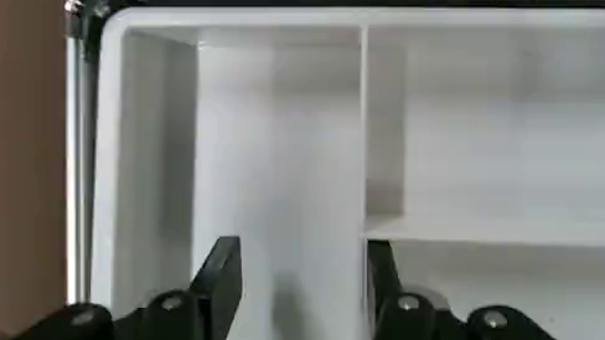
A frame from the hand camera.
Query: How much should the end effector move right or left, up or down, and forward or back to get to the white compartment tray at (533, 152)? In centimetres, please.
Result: In gripper coordinates, the offset from the fingertips to the white compartment tray is 8 centimetres right, 3 centimetres up and 3 centimetres forward.
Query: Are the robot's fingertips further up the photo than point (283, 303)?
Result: Yes.
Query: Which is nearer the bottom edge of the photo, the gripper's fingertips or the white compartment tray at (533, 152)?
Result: The gripper's fingertips are closer to the bottom edge than the white compartment tray at (533, 152).
